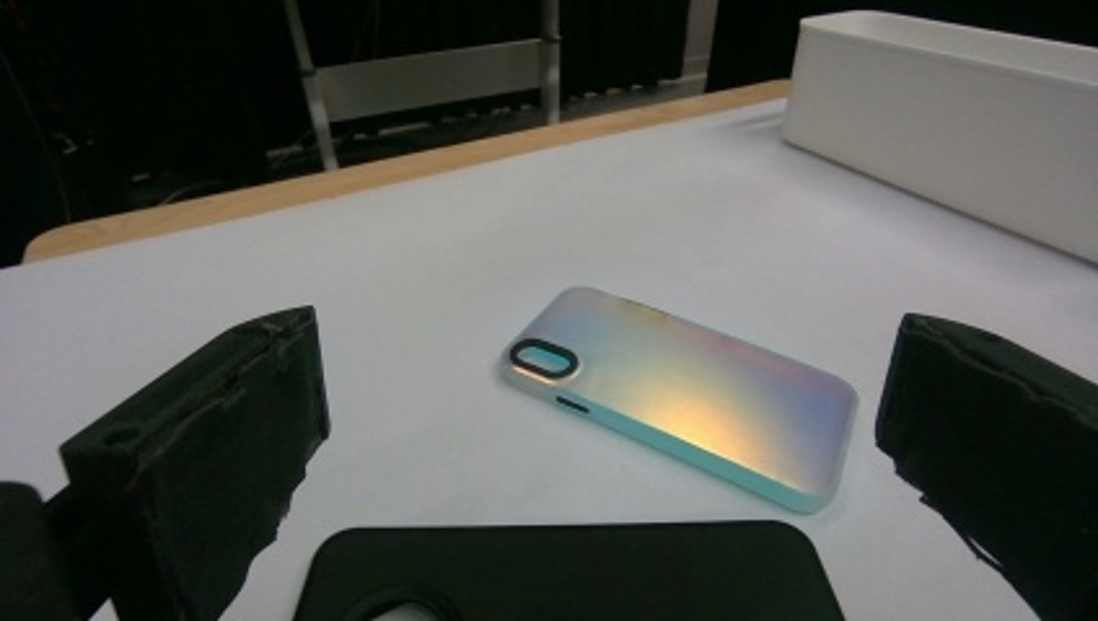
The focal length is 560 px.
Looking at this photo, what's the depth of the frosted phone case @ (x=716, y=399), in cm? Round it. Maybe 24 cm.
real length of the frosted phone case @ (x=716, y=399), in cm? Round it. Around 14 cm long.
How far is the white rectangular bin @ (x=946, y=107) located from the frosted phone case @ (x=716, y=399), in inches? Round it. Somewhere around 11 in.
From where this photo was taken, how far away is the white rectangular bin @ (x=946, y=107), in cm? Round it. The depth is 36 cm.
